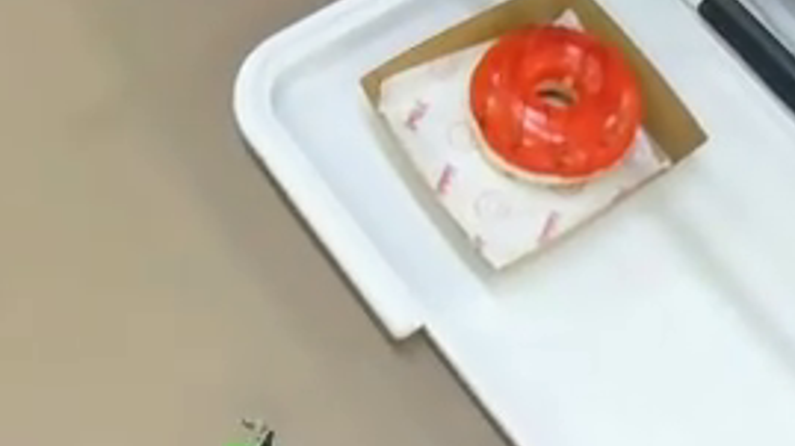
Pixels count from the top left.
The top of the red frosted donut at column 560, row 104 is 5 centimeters above the table.
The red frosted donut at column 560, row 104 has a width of 9 centimeters.
